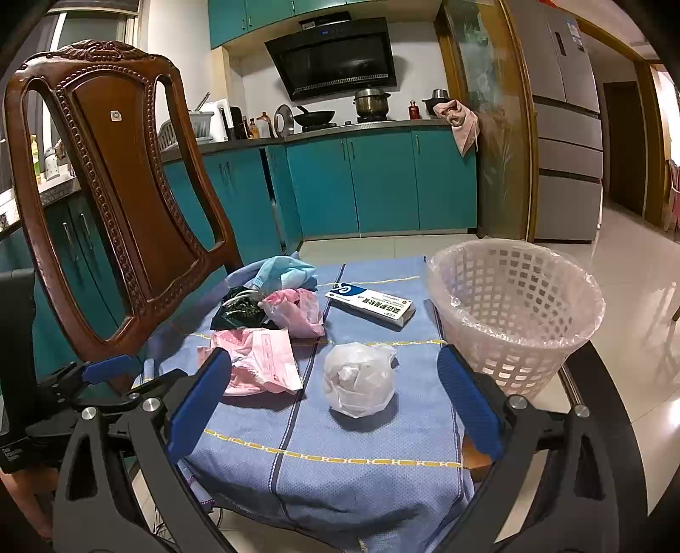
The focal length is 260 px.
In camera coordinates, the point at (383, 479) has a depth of 15.9 cm.
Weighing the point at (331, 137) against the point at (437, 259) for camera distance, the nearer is the point at (437, 259).
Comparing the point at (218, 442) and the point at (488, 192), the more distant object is the point at (488, 192).
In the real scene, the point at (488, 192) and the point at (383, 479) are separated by 159.8 cm, point to point.
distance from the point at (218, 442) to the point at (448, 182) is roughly 173.4 cm
